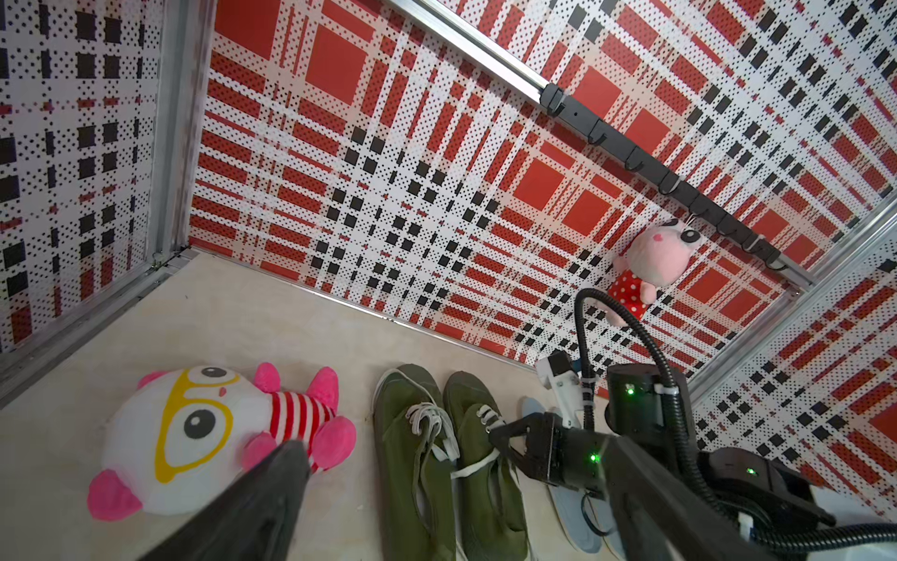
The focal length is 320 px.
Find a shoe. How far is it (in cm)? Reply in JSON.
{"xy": [416, 442], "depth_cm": 37.7}
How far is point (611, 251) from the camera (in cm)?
64.4
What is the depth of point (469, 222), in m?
0.585
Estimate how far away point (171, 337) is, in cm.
38.2
